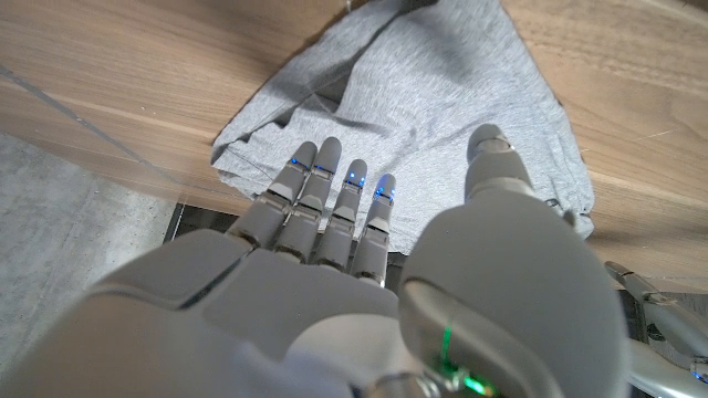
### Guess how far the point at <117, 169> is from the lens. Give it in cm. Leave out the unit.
50

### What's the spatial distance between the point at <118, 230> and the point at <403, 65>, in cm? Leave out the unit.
85

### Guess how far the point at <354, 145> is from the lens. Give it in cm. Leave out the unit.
24

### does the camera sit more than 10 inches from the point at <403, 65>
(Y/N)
N

